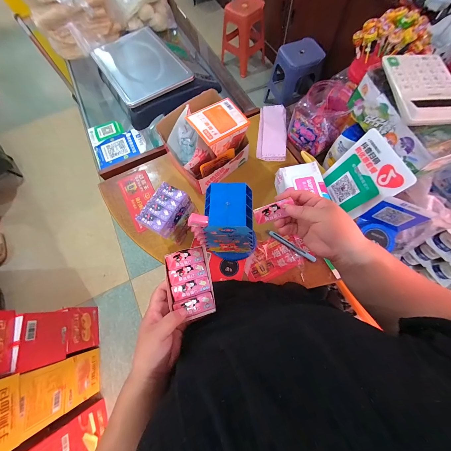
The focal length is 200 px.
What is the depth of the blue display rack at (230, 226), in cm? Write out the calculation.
Opposite edges: (230, 182), (230, 261)
Physical size ≈ 18.0 cm
Size in pixels = 261 - 182 = 79 px
Depth = focal length × physical size / size in pixels = 200 × 18.0 / 79 = 45.6 cm
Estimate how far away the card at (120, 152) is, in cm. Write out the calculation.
Opposite edges: (96, 157), (143, 139)
Physical size ≈ 17.7 cm
Size in pixels = √((143 - 96)² + (157 - 139)²) = 50 px
Depth = focal length × physical size / size in pixels = 200 × 17.7 / 50 = 70.8 cm
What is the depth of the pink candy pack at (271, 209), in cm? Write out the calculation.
Opposite edges: (254, 217), (294, 203)
Physical size ≈ 7.2 cm
Size in pixels = √((294 - 254)² + (217 - 203)²) = 42 px
Depth = focal length × physical size / size in pixels = 200 × 7.2 / 42 = 34.3 cm
